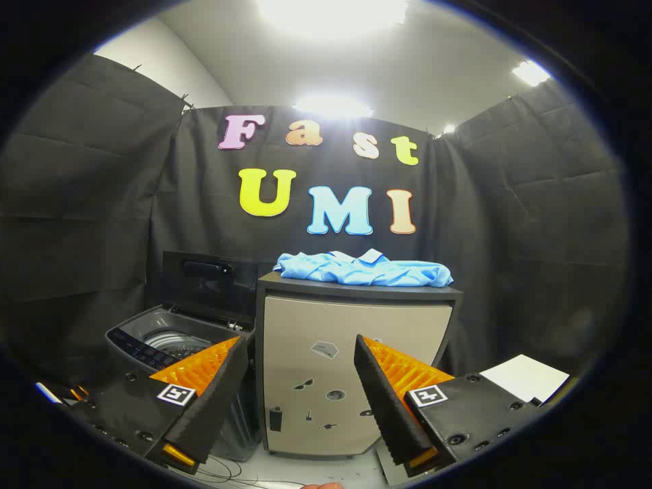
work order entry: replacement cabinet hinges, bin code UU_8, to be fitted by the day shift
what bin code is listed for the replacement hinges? the bin code listed is UU_8.
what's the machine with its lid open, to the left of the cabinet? a top-loading washing machine
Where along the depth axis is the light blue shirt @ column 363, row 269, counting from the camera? approximately 463 millimetres
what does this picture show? a fisheye view of a gripper in front of a cabinet with a blue garment on it, next to an open washing machine and below colourful letters on a dark curtain.
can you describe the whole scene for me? a two-fingered gripper with orange pads reaches towards a beige cabinet with a light blue garment lying on top. an open washing machine stands to the left of the cabinet. dark curtains hang all around, and colourful letters on the back one spell out "fast umi".
